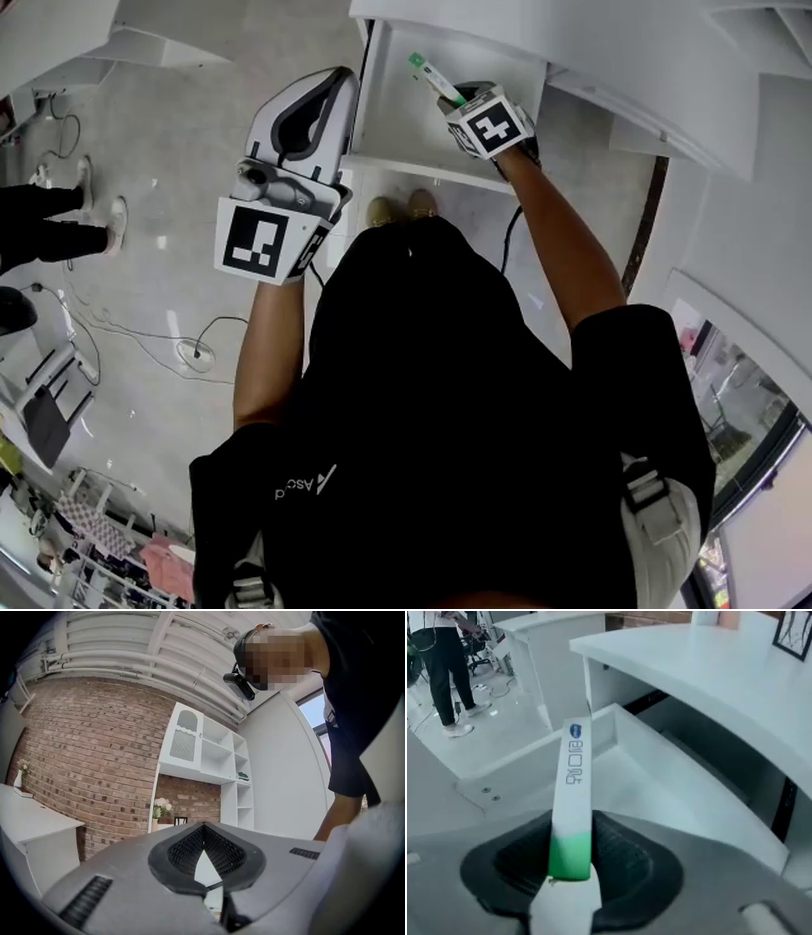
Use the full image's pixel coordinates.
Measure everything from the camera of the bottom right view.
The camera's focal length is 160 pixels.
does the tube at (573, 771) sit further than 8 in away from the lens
no
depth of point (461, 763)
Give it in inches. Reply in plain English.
The camera sees point (461, 763) at a depth of 35.6 in.
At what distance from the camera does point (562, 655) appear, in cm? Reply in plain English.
Relative to the camera, point (562, 655) sits at a depth of 63.9 cm.
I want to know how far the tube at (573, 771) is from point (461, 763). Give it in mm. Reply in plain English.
The real-world distance between the tube at (573, 771) and point (461, 763) is approximately 1328 mm.
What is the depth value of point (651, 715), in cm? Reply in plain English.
From the viewpoint of this photo, point (651, 715) is 41.1 cm away.
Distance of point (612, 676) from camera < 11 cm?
no
